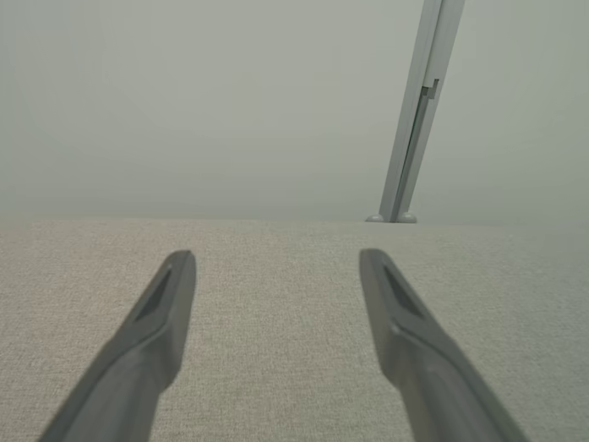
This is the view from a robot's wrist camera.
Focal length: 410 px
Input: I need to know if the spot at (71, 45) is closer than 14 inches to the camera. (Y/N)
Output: N
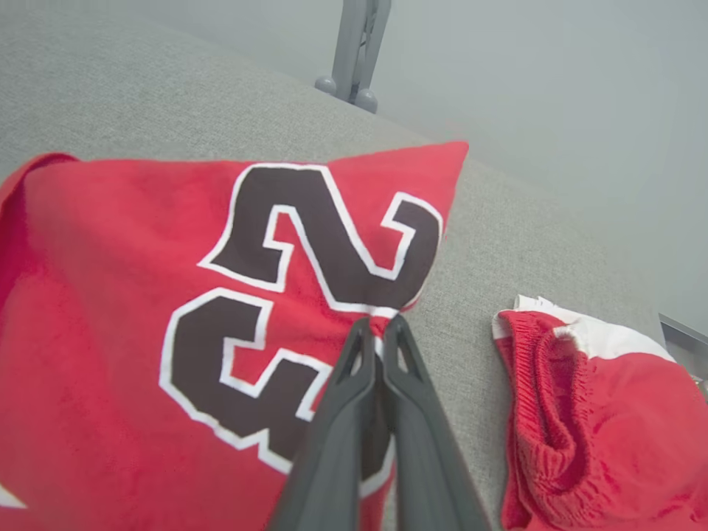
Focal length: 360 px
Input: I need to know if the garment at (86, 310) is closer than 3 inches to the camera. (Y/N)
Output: N
